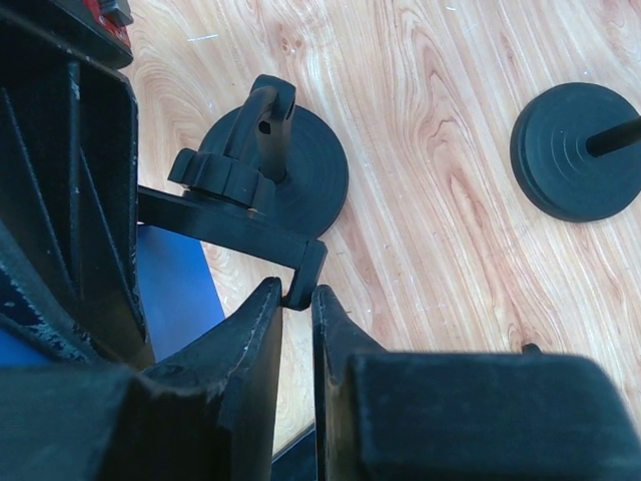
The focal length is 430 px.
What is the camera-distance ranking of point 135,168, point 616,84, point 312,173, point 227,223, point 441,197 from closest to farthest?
point 135,168 < point 227,223 < point 312,173 < point 441,197 < point 616,84

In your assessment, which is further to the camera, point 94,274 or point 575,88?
point 575,88

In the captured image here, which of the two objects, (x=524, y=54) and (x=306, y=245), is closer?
(x=306, y=245)

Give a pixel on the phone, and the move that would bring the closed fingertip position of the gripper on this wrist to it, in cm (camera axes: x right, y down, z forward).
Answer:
(179,286), offset (-4.3, -0.1, 0.5)

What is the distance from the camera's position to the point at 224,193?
0.135 meters

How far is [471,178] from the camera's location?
0.342 meters

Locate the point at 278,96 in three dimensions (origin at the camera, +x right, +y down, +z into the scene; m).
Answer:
(-0.017, -0.058, 0.173)

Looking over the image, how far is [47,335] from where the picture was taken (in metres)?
0.080

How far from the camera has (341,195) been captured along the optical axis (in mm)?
317

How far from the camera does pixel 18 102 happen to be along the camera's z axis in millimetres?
83

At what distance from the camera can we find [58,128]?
0.277 ft

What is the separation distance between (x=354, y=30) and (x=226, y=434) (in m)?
0.341

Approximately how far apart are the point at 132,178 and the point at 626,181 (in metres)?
0.368

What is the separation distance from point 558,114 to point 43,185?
1.173 feet

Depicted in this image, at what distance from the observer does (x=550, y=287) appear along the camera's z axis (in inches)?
13.49

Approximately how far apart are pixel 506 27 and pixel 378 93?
12.5cm

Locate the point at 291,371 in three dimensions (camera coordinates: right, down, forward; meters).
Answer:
(-0.021, 0.096, 0.316)

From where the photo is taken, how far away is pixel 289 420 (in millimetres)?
313
